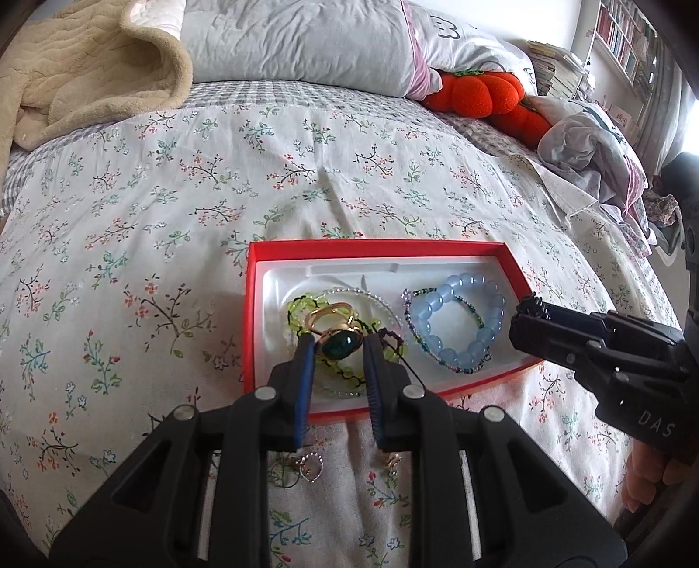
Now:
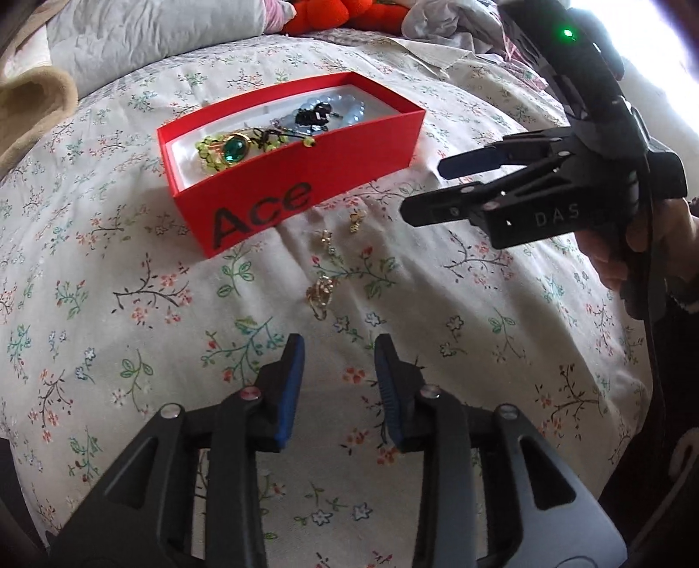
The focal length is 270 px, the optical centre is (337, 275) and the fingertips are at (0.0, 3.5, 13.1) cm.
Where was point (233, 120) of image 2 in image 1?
[350, 267]
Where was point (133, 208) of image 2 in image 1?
[196, 307]
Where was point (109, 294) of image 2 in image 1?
[142, 409]
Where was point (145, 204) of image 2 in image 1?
[212, 315]
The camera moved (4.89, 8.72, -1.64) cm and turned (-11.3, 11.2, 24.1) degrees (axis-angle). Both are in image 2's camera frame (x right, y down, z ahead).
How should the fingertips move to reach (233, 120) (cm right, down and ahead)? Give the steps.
Match in image 1: (350, 267)
Lens distortion: too large to triangulate
Depth by eye ~ 16.9 cm
Right of the camera ~ -7.9 cm
Down from the camera ~ -11.8 cm
From the fingertips = (right, down, depth) - fingertips = (-7.9, -11.8, 16.9) - (0.0, 3.5, 13.1) = (-7.9, -15.3, 3.8) cm
Between the fingers? no
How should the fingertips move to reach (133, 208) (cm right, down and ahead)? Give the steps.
Match in image 1: (196, 307)
Lens distortion: too large to triangulate
Depth by eye ~ 16.5 cm
Right of the camera ~ -16.4 cm
Down from the camera ~ -5.4 cm
From the fingertips = (right, down, depth) - fingertips = (-16.4, -5.4, 16.5) - (0.0, 3.5, 13.1) = (-16.4, -8.9, 3.4) cm
Between the fingers? no
